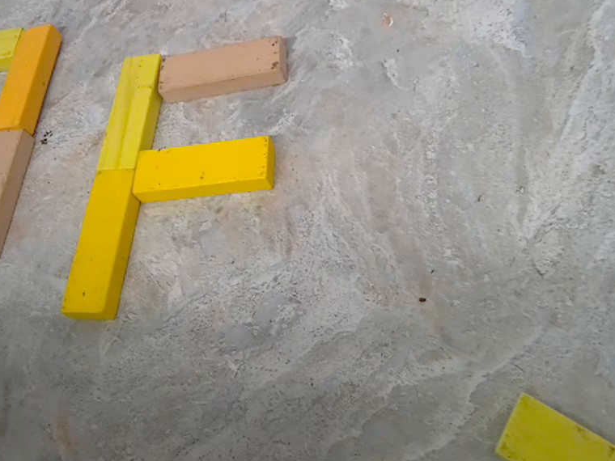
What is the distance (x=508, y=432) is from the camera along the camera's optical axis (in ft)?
0.816

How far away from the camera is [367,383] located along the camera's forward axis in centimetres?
28.4

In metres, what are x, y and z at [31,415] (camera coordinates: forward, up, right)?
(0.323, -0.099, -0.160)

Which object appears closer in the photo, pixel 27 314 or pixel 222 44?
pixel 27 314

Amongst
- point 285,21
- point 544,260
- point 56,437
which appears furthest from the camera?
point 285,21

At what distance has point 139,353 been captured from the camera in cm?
32.2

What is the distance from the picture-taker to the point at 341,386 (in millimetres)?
286

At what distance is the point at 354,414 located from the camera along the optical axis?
28.0 cm

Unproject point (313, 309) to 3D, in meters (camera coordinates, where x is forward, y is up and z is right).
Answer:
(0.305, -0.041, 0.003)

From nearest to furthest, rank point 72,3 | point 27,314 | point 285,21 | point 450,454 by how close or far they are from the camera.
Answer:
point 450,454, point 27,314, point 285,21, point 72,3

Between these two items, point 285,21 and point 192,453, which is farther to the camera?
point 285,21

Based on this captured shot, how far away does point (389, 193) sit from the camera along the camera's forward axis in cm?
32.1

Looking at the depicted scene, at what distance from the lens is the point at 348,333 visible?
0.968 feet

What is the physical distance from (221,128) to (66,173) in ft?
0.379

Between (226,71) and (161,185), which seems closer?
(161,185)

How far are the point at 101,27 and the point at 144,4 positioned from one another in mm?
39

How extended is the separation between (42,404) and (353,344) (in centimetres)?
18.4

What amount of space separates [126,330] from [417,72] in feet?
0.772

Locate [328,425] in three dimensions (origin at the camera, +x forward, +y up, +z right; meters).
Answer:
(0.281, -0.091, 0.010)

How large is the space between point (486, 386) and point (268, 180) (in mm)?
163

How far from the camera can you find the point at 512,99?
326 millimetres

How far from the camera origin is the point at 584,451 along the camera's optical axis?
239mm

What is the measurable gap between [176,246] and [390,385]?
15.4 centimetres
